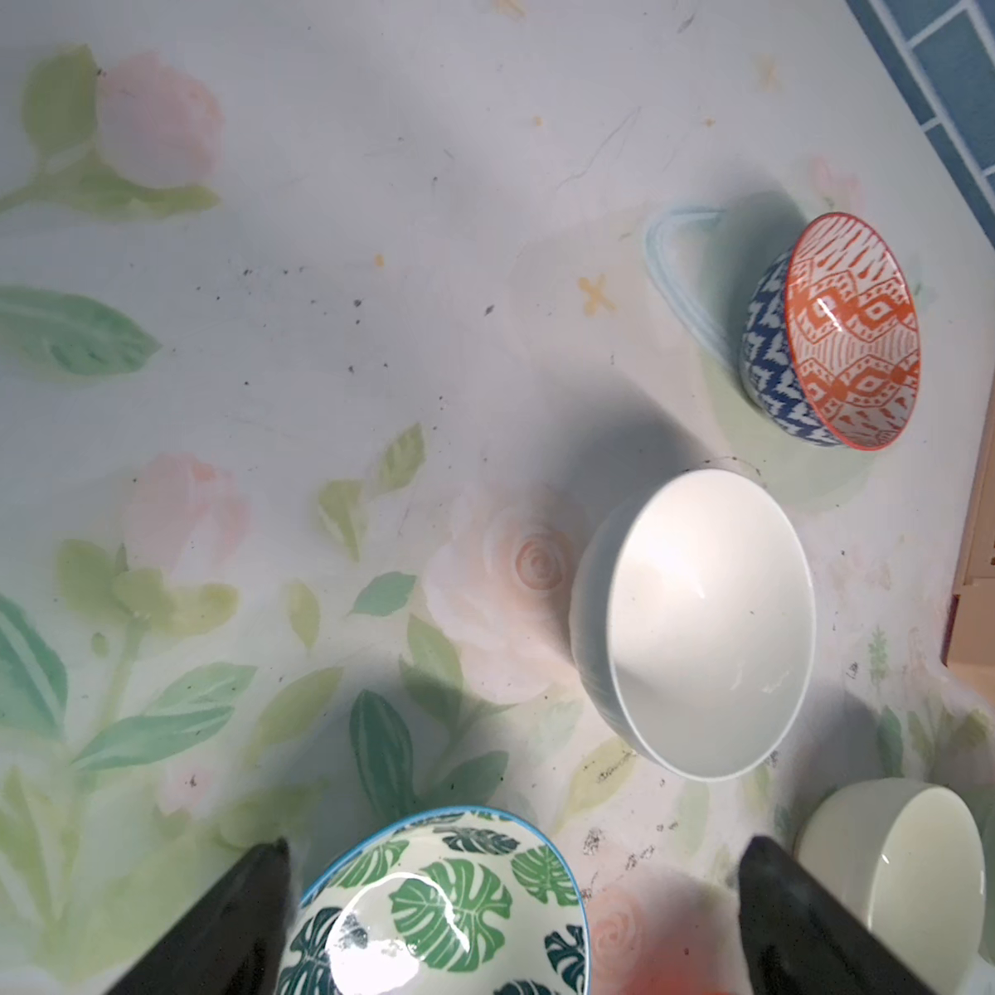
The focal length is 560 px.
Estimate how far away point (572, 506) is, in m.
0.274
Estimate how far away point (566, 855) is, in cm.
26.4
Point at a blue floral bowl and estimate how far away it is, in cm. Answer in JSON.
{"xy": [449, 906], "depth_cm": 22.7}
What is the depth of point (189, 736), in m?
0.196
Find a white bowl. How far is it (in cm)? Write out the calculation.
Position in the image: (886, 817)
Endpoints: (839, 791), (981, 929)
Size in the image = √((981 − 839)² + (929 − 791)²) = 198 px
True size ≈ 10.6 cm
Depth = focal length × true size ÷ size in the image = 560 × 10.6 ÷ 198 = 30.0 cm
